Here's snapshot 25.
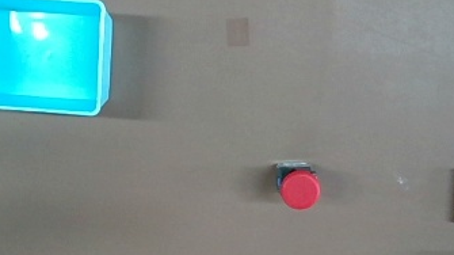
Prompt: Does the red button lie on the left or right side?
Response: right

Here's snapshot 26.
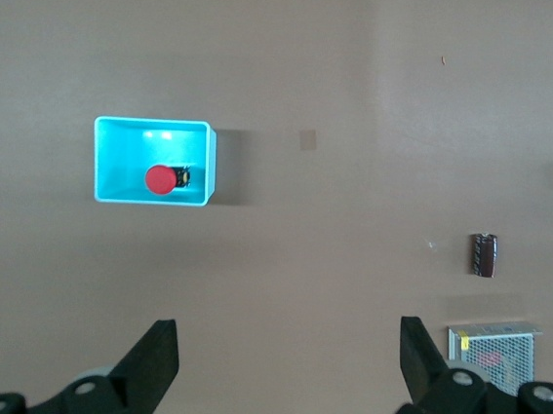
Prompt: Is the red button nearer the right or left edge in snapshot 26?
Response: left

